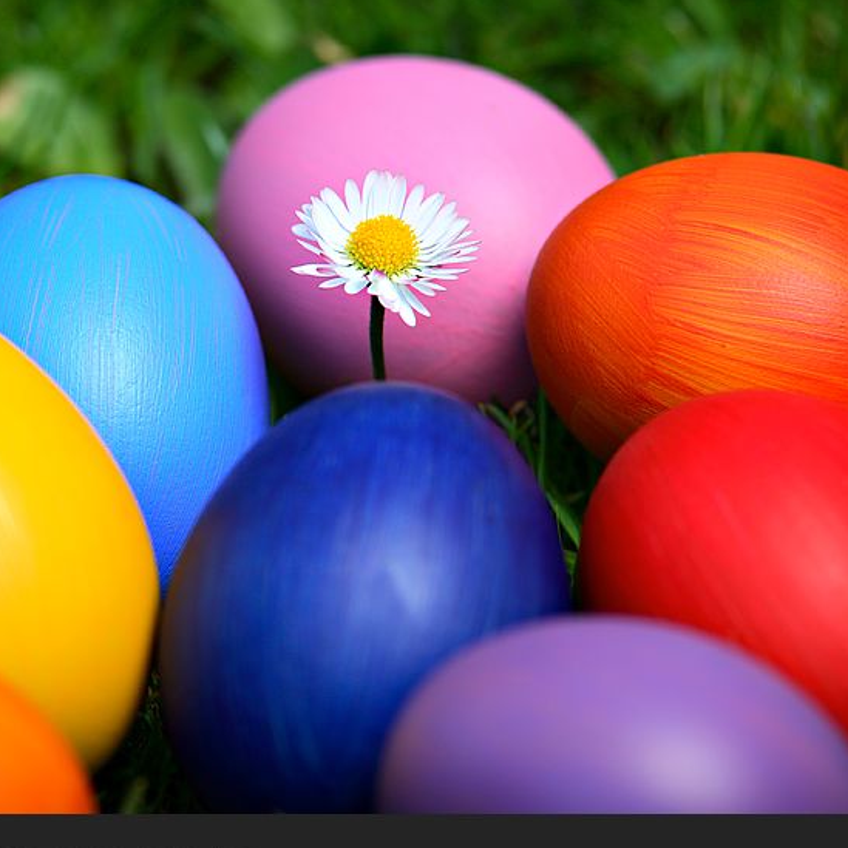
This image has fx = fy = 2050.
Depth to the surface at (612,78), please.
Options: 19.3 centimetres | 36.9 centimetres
36.9 centimetres
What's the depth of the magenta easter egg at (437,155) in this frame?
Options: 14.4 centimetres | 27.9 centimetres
27.9 centimetres
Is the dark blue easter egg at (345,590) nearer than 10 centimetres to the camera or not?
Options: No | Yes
No
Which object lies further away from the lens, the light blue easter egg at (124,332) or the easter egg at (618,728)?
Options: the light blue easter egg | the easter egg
the light blue easter egg
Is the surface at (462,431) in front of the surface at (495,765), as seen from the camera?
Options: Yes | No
No
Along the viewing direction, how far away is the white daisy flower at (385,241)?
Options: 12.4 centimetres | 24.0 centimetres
24.0 centimetres
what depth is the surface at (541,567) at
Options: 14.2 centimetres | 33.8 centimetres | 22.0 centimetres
22.0 centimetres
